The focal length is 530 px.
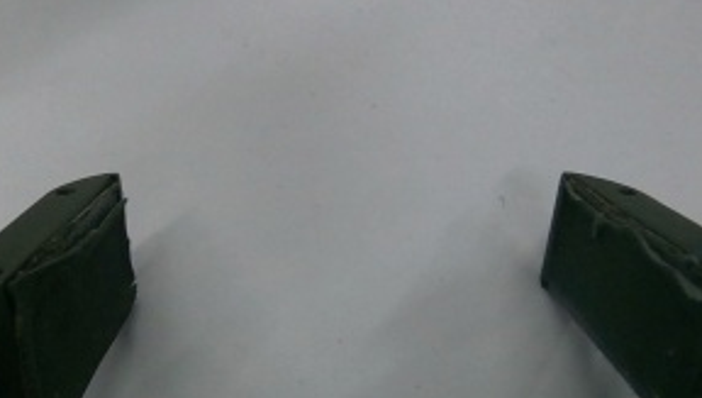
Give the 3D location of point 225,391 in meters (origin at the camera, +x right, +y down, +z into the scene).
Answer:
(-0.023, 0.035, 0.092)

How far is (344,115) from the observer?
12.1cm

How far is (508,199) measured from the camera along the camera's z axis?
0.374 ft

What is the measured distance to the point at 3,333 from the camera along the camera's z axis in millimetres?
58

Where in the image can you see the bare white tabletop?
(301, 64)

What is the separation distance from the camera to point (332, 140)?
0.387ft

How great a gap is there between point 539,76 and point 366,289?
0.07 meters

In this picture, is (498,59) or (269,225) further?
(498,59)

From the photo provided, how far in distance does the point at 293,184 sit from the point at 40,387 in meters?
0.06

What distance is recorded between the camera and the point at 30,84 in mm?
120

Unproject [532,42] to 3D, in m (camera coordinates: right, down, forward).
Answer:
(0.044, -0.038, 0.135)

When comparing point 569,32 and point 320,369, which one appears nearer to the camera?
point 320,369

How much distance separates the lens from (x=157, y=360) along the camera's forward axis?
0.09 m

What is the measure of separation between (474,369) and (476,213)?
32mm

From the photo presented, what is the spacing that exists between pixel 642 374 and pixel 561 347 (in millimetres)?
27

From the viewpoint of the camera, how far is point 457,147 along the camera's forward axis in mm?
119

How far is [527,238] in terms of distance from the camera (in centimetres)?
11.0
